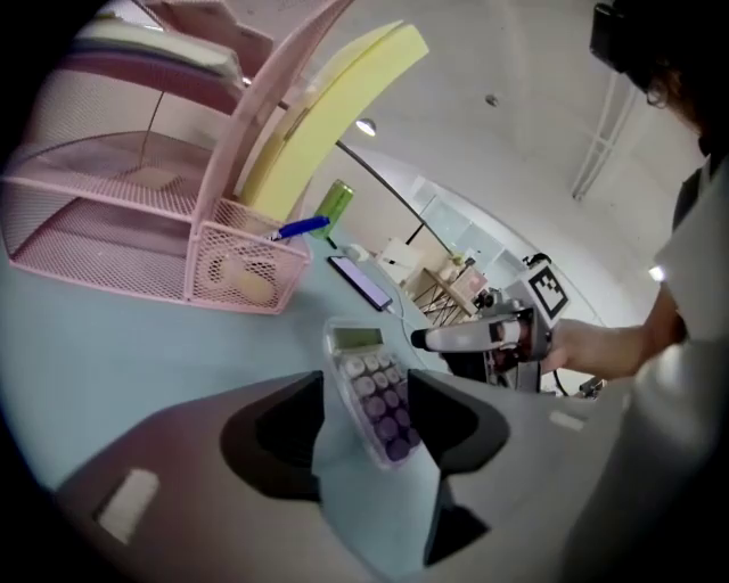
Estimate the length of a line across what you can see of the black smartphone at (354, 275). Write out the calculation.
Actual span ≈ 15.4 cm
Edges: (334, 256), (387, 307)
Span in the image = √((387 − 334)² + (307 − 256)²) = 74 px
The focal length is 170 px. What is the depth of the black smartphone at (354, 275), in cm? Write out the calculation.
Depth = focal length × actual span ÷ span in the image = 170 × 15.4 ÷ 74 = 35.4 cm
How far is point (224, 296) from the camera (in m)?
0.128
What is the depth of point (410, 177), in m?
3.842
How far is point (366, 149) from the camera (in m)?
4.327
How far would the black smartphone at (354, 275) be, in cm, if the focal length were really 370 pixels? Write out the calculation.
Depth = focal length × actual span ÷ span in the image = 370 × 15.4 ÷ 74 = 77.0 cm
